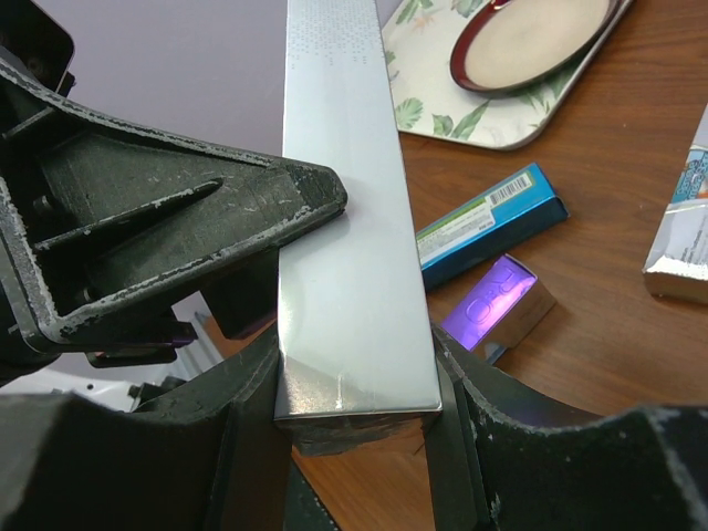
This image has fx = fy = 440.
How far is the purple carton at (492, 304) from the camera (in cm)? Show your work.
Real size ~ 5.9 cm
Edges: (474, 288), (526, 335)
Apparent size = sqrt((526 - 474)**2 + (335 - 288)**2) = 70 px
Distance from the camera = focal length * real size / apparent size = 440 * 5.9 / 70 = 37.1 cm
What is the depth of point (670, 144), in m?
0.366
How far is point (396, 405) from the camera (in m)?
0.107
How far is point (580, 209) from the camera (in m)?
0.394
